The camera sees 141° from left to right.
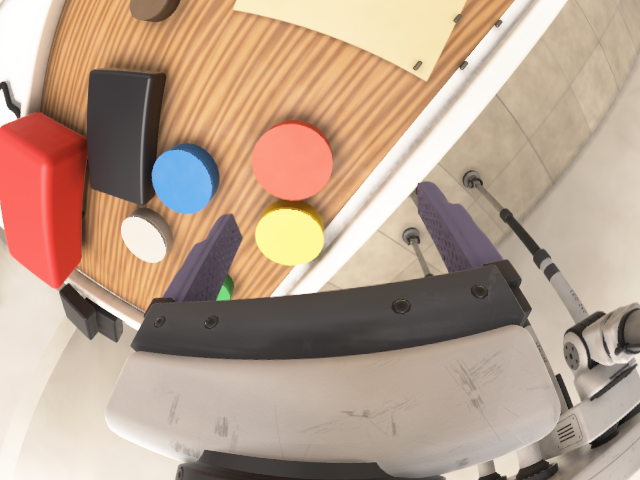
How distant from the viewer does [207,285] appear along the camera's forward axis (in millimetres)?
116

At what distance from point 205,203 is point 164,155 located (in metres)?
0.100

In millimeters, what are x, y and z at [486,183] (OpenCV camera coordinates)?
(843, -286, 1109)

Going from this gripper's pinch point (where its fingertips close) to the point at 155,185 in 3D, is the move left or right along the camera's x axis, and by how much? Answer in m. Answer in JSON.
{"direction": "left", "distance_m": 0.267}

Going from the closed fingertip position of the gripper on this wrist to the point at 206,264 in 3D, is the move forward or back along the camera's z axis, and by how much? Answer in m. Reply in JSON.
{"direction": "back", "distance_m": 0.035}

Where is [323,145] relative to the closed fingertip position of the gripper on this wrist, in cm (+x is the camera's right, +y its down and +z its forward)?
(0.2, -10.5, 16.9)

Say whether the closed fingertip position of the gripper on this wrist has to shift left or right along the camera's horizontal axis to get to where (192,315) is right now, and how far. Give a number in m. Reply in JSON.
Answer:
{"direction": "left", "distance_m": 0.040}

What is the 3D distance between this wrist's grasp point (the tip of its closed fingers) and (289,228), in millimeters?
251

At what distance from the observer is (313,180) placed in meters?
0.350

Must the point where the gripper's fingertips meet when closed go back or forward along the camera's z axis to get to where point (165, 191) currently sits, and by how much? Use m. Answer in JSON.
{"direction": "forward", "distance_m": 0.209}

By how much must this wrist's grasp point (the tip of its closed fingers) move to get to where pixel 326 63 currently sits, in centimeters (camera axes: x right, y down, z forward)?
(0.6, -21.3, 13.3)

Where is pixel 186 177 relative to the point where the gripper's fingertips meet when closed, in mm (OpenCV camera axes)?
(-203, -77, 195)

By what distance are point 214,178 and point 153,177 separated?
0.349ft

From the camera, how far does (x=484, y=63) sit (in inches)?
9.90

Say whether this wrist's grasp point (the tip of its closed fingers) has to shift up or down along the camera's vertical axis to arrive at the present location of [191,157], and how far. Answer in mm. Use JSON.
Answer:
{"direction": "up", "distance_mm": 102}

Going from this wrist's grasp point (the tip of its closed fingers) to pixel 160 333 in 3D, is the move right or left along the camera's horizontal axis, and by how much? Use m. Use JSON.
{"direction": "left", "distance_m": 0.050}

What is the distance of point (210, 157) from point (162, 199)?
0.359 feet

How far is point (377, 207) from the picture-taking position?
37.8cm

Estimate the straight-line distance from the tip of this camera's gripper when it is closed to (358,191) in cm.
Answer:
25.8

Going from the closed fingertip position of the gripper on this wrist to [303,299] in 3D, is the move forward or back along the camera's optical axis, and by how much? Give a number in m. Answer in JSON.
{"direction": "back", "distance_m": 0.085}
